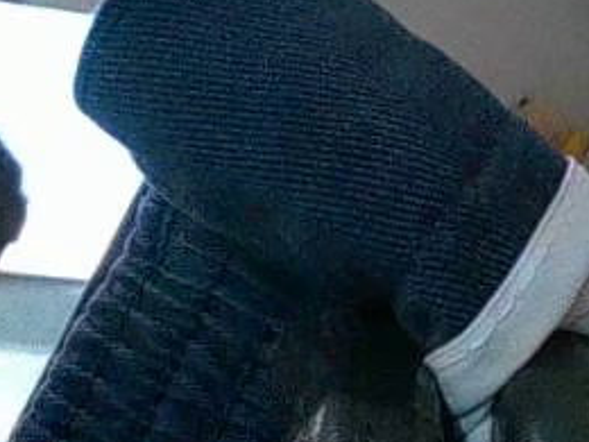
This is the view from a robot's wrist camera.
Checking: how far is the surface at (266, 214) from my camera right now (metres)? Digits only.

0.087

From this vantage point, how far off is the surface at (535, 361) (metres)? Digits only.

0.077

is the camera less than 0.1 metres away from the surface at (338, 343)

yes

